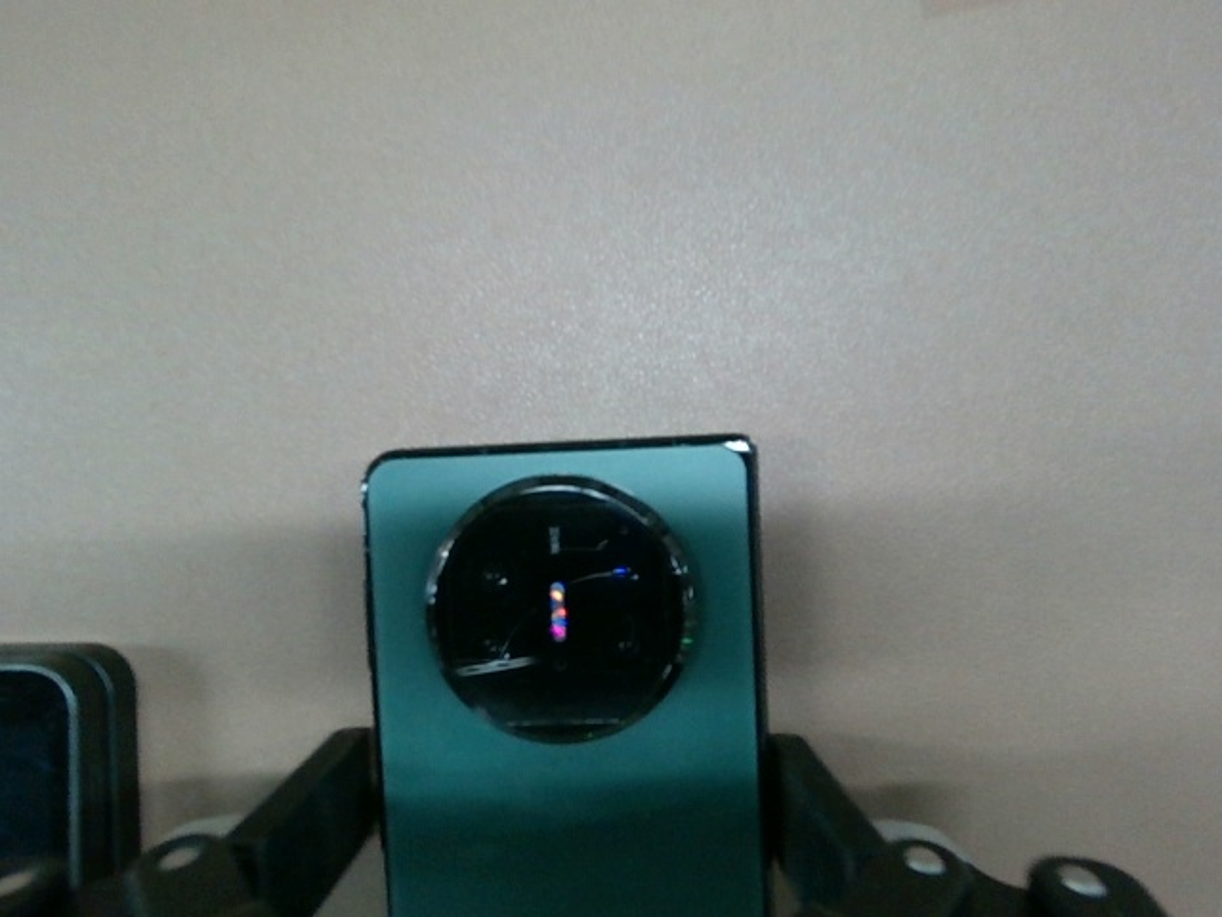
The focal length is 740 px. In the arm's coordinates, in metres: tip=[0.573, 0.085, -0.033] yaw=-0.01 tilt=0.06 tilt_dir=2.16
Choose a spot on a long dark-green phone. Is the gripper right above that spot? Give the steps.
Long dark-green phone: at (568, 805)
Where the gripper would land: (570, 746)
Offset right in the image ≈ 0.004 m
Offset up in the image ≈ 0.006 m (as if seen from straight overhead; perspective puts the point's pixel below the landing spot)
Image right, in the arm's axes = (cos(yaw), sin(yaw)) = (cos(-0.01), sin(-0.01)) = (1.000, -0.010)
Image up, in the arm's axes = (-sin(yaw), cos(yaw)) = (0.010, 1.000)
Move = offset right × image right + offset up × image up = 0.004 × (1.000, -0.010) + 0.006 × (0.010, 1.000) = (0.004, 0.006) m
Goal = tip + move = (0.573, 0.085) + (0.004, 0.006) = (0.577, 0.091) m
Distance to move = √(0.004² + 0.006²) = 0.007 m
Lined up (within 0.02 m)? 0.007 < 0.02, so yes
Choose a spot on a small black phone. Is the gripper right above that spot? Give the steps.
Small black phone: at (58, 755)
Where the gripper would land: (570, 746)
Offset right in the image ≈ -0.087 m
Offset up in the image ≈ 0.014 m
Image right, in the arm's axes = (cos(yaw), sin(yaw)) = (cos(-0.01), sin(-0.01)) = (1.000, -0.010)
Image up, in the arm's axes = (-sin(yaw), cos(yaw)) = (0.010, 1.000)
Move = offset right × image right + offset up × image up = -0.087 × (1.000, -0.010) + 0.014 × (0.010, 1.000) = (-0.087, 0.015) m
Goal = tip + move = (0.573, 0.085) + (-0.087, 0.015) = (0.486, 0.100) m
Distance to move = √((-0.087)² + 0.015²) = 0.088 m
Lined up (within 0.02 m)? 0.088 ≥ 0.02, so no
